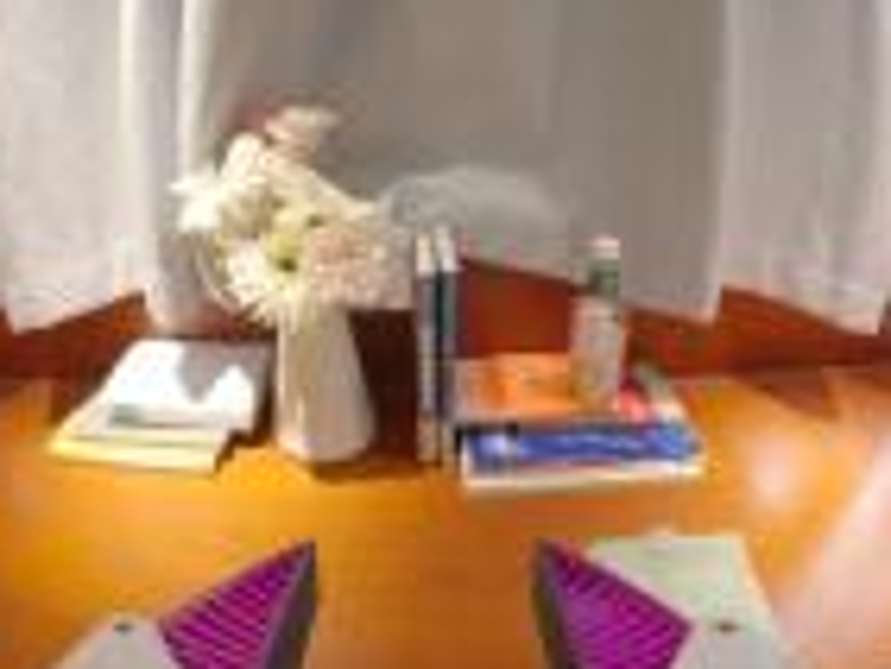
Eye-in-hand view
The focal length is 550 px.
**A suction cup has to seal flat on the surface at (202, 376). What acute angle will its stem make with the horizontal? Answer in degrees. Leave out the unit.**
82

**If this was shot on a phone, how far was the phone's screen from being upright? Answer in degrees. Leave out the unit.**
26

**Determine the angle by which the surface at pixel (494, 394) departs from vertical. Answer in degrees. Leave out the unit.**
88

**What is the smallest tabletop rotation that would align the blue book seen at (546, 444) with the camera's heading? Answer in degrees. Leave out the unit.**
90

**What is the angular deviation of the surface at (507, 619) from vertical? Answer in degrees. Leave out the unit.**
90

